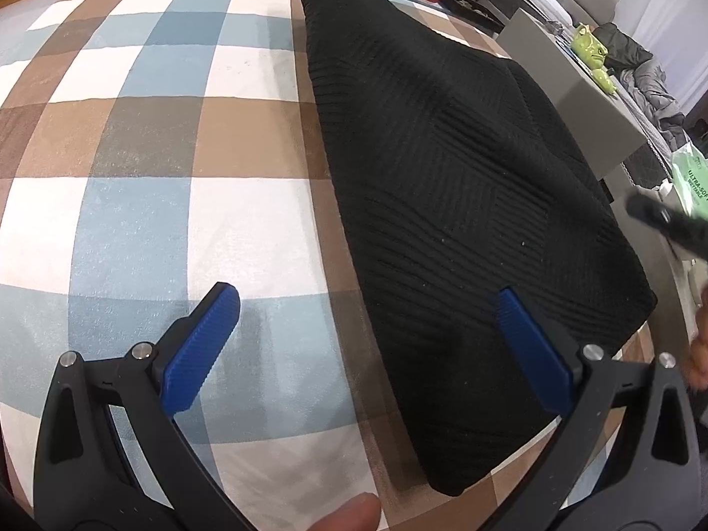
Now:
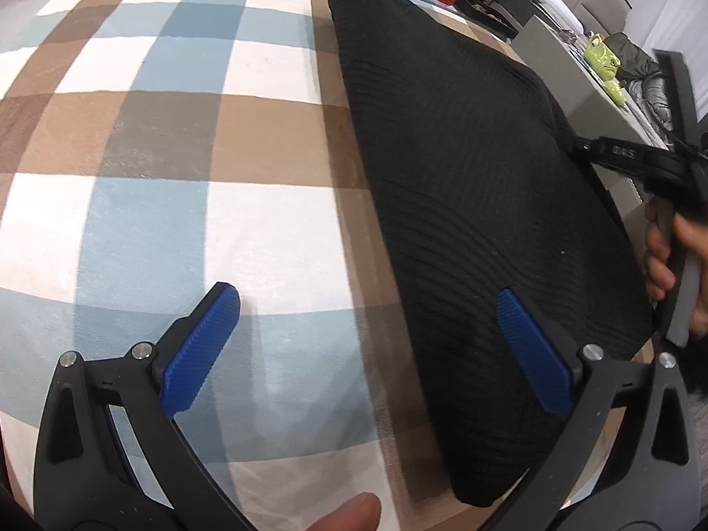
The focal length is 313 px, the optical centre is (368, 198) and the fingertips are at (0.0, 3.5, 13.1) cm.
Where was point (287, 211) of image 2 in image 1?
[264, 202]
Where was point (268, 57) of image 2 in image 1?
[248, 60]
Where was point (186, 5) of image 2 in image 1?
[170, 14]
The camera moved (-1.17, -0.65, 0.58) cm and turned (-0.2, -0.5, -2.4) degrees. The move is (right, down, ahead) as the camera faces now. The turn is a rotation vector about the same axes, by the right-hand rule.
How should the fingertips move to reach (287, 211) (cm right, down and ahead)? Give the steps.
Match in image 1: (264, 202)
Lens distortion: too large to triangulate
Depth by eye ~ 13.9 cm
Right of the camera = (x - centre x) * depth / focal length = (287 - 368) * 13.9 / 313 = -3.6 cm
Down from the camera = (y - centre y) * depth / focal length = (211 - 198) * 13.9 / 313 = 0.6 cm
Offset = (right, down, depth) - fingertips = (-3.6, 0.6, 13.9) - (0.0, 3.5, 13.1) = (-3.6, -2.9, 0.8) cm
Would the fingertips close on that exact spot? no
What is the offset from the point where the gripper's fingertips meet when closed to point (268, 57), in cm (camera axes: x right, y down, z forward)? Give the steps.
Match in image 1: (248, 60)
Lens distortion: too large to triangulate
Depth by eye ~ 18.8 cm
Right of the camera ~ -6.7 cm
Down from the camera ~ -9.5 cm
Offset = (right, down, depth) - fingertips = (-6.7, -9.5, 18.8) - (0.0, 3.5, 13.1) = (-6.7, -13.0, 5.7) cm
Would the fingertips close on that exact spot? no
